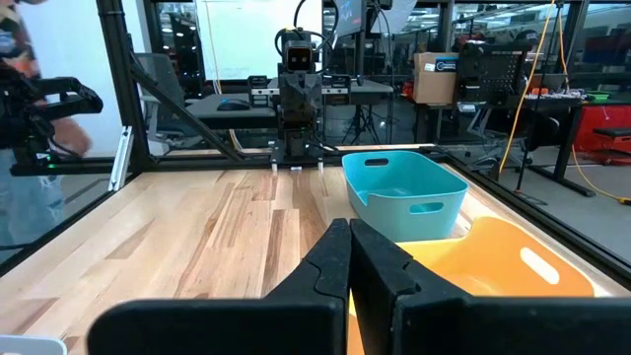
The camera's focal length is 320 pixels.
The orange bin at (496, 262) — how much sideways and how much up or down to line up? [cm] Answer in a sentence. 17.8 centimeters to the right and 15.1 centimeters down should do it.
The orange bin at (496, 262): how far in front of the fingers, along the direction the hand points? [cm] Tell me briefly. Around 19.2 centimeters to go.
